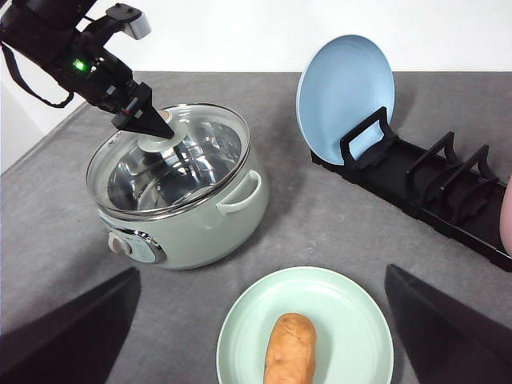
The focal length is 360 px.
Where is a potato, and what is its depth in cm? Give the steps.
Pixel: (290, 348)
Opposite edges: (267, 347), (314, 350)
Apparent size = √((314 - 267)² + (350 - 347)²) = 47 px
Real size ≈ 5.0 cm
Distance from the camera = focal length · real size / apparent size = 360 · 5.0 / 47 = 38.3 cm
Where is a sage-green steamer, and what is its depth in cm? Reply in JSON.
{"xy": [208, 225], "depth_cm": 46.6}
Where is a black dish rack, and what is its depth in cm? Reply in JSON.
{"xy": [432, 192], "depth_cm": 52.2}
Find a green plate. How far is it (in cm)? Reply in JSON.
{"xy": [351, 320], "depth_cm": 43.6}
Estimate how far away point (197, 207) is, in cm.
44.6
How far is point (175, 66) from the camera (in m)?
1.028
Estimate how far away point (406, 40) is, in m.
0.741
